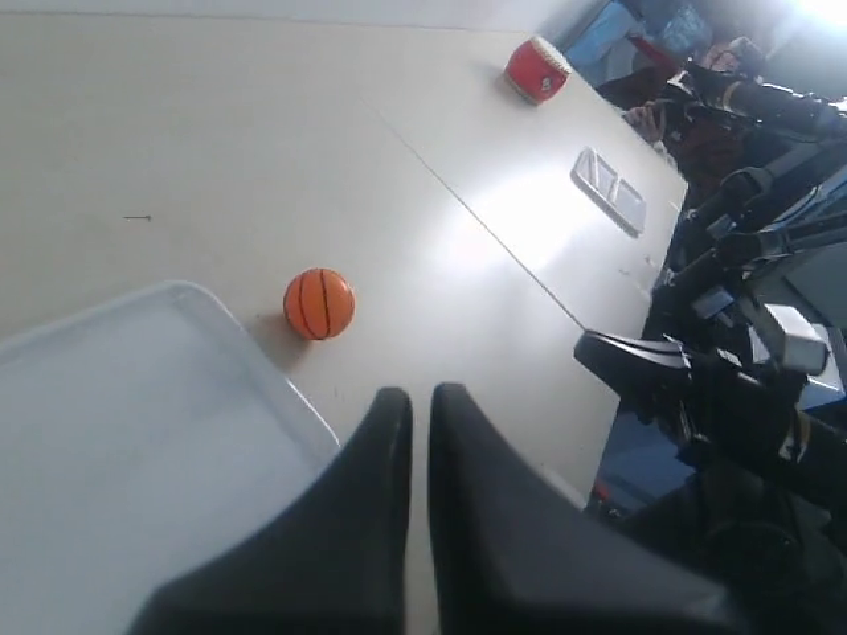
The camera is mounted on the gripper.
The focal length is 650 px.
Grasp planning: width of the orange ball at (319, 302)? 0.057 metres
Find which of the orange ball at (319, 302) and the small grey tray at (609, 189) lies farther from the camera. the small grey tray
